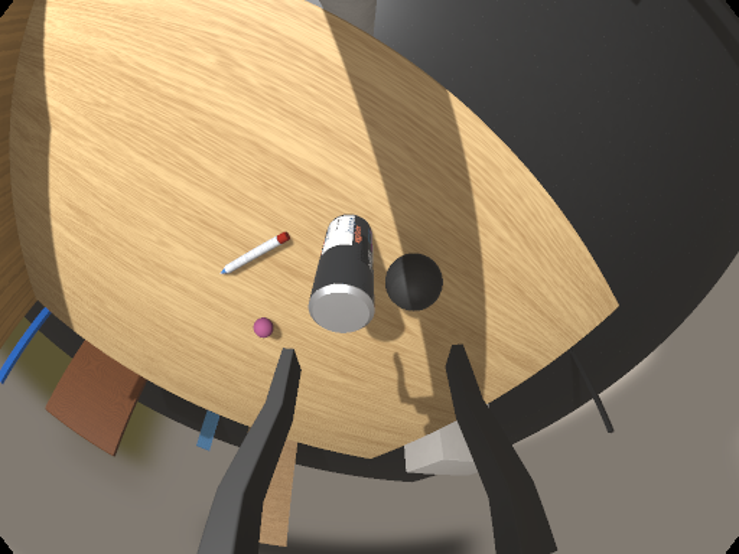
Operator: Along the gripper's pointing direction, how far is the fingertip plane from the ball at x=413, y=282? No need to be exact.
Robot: about 0.15 meters
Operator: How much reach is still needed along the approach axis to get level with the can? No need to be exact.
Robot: about 0.09 meters
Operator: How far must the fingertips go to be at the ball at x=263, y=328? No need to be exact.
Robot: about 0.30 meters
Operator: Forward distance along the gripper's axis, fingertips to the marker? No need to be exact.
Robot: about 0.20 meters
